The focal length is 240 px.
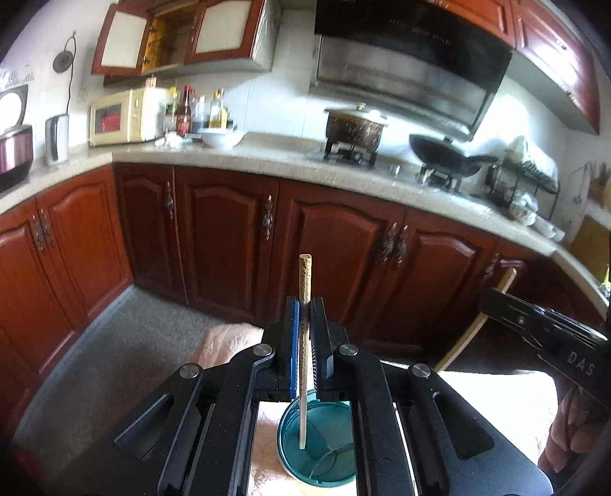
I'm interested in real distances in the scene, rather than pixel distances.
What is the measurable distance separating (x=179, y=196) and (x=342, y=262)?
63.9 centimetres

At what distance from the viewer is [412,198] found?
2.055ft

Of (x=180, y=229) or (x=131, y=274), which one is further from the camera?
(x=131, y=274)

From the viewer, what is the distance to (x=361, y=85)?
0.895 metres

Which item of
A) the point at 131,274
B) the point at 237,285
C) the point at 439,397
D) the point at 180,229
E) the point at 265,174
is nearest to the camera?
the point at 439,397

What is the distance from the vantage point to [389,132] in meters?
1.035

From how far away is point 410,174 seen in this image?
86.5 centimetres

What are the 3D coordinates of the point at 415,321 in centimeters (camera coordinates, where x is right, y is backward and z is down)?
(46.6, -85.8, 29.7)

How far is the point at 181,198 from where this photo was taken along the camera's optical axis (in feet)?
2.544

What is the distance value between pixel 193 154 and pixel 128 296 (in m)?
0.935

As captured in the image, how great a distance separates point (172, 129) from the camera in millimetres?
911

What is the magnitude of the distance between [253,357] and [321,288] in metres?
0.794

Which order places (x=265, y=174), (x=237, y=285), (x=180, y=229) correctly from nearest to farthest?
(x=265, y=174), (x=180, y=229), (x=237, y=285)

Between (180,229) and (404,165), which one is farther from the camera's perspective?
(404,165)

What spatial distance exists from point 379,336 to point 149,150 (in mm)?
1201

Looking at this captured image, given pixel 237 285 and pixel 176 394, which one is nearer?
pixel 176 394

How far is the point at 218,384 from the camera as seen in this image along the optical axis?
6.5 centimetres

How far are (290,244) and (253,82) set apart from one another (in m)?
0.938

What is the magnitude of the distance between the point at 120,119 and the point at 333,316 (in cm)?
142.9

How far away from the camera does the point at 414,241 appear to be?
0.704 meters

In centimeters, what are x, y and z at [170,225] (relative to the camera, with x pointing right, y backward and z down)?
(-52.6, -83.5, -9.8)

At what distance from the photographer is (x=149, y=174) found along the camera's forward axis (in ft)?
2.447

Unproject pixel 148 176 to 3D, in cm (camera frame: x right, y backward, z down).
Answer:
(-60.4, -75.1, -28.7)
